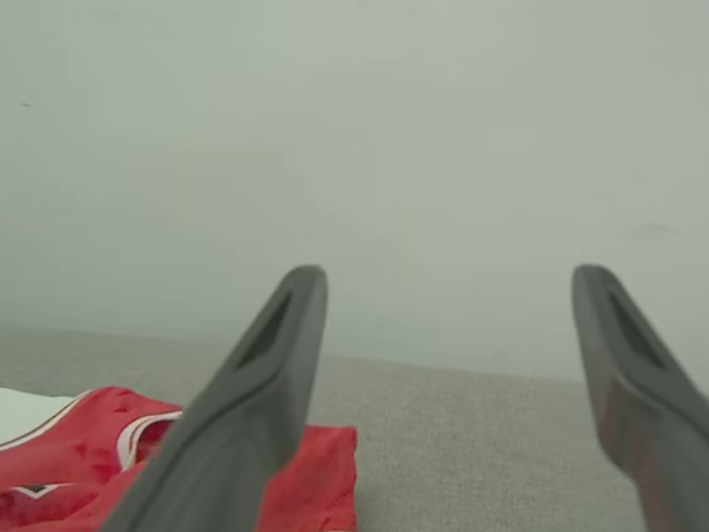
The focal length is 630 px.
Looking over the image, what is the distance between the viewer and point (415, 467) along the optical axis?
35.2 centimetres

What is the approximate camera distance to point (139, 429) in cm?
34.6

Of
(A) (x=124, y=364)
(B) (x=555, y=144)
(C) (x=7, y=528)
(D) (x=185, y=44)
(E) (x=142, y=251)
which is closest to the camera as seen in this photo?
(C) (x=7, y=528)

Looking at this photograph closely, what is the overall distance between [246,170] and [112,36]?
184 mm

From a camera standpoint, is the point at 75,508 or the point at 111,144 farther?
the point at 111,144

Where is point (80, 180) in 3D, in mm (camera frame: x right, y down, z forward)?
(-293, -94, 713)

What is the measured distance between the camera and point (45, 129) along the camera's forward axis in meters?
0.704

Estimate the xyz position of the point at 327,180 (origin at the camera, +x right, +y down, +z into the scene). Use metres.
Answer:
(-0.027, -0.087, 0.636)

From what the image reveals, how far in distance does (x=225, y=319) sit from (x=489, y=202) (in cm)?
32.5

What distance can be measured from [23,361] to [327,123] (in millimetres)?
326

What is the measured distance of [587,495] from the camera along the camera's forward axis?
324 mm

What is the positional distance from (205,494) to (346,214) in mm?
576

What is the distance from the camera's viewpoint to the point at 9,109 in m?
0.708

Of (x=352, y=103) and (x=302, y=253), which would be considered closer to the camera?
(x=352, y=103)

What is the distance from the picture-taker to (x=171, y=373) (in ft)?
1.546

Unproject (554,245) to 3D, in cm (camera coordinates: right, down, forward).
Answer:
(19.7, -2.1, 59.6)

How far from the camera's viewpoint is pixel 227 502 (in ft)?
0.245

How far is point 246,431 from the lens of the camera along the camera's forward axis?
0.265ft

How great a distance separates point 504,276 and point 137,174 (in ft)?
1.315

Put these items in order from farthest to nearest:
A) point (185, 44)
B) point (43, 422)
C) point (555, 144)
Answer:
1. point (185, 44)
2. point (555, 144)
3. point (43, 422)

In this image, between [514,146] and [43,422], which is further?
[514,146]

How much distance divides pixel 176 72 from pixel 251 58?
8.1 cm

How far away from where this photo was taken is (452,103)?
57.7 centimetres
